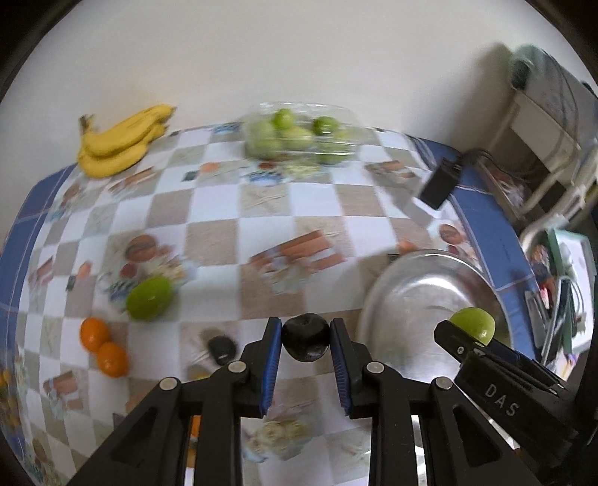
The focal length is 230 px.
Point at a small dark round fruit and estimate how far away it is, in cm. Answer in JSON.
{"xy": [306, 333], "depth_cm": 11.3}
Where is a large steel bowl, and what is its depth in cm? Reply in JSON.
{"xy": [426, 286], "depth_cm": 25.0}
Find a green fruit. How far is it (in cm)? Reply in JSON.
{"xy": [150, 297], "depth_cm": 18.0}
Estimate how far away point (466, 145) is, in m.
0.456
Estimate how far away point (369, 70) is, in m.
0.308
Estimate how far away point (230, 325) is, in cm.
20.8
